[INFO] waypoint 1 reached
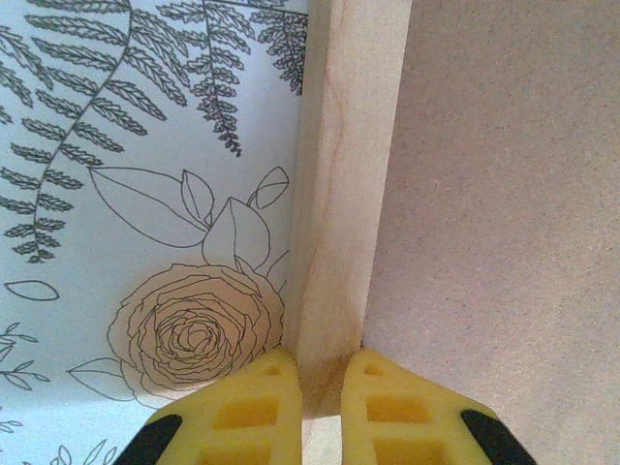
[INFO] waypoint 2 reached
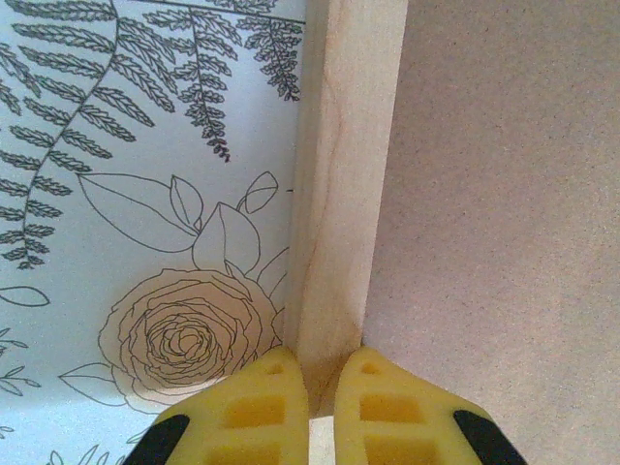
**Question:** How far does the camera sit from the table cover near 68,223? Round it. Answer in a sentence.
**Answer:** In this image, the depth of the table cover near 68,223 is roughly 8 centimetres.

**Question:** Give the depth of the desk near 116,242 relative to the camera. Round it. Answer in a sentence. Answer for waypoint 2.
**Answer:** From the lens, the desk near 116,242 is about 8 centimetres away.

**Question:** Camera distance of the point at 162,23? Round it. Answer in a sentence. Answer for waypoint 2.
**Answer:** In camera coordinates, the point at 162,23 has a depth of 7 centimetres.

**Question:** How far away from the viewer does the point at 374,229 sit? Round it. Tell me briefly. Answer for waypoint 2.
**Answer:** The depth at the point at 374,229 is 8 centimetres.

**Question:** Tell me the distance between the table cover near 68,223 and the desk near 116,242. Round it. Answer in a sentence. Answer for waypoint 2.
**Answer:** The actual distance between the table cover near 68,223 and the desk near 116,242 is close to 1 centimetre.

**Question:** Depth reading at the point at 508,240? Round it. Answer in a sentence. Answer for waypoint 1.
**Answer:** The camera is separated from the point at 508,240 by 10 centimetres.

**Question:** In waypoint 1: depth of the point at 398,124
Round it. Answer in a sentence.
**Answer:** The z-distance from the camera to the point at 398,124 is 8 centimetres.

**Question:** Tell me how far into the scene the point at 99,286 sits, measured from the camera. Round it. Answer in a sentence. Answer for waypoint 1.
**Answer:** Relative to the camera, the point at 99,286 sits at a depth of 8 centimetres.

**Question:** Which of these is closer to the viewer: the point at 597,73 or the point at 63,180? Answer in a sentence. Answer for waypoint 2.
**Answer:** Between the point at 597,73 and the point at 63,180, the one more in the foreground is the point at 63,180.

